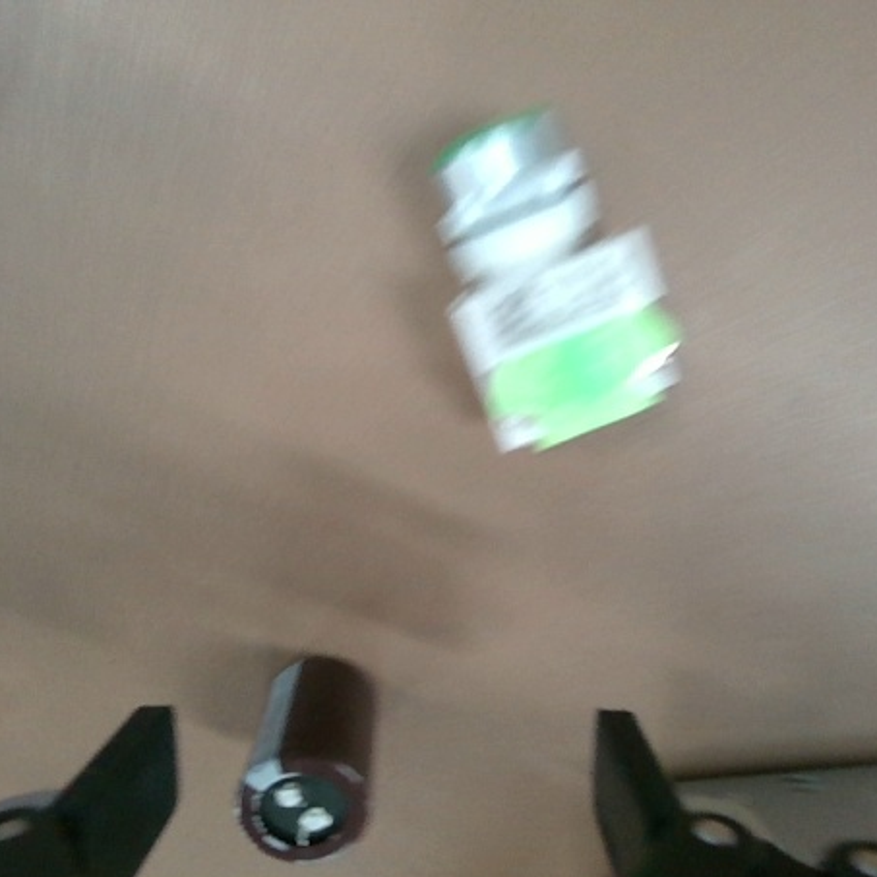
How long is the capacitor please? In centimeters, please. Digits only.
4.8
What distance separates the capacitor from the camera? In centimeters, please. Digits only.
16.2
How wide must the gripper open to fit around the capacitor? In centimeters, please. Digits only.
2.6
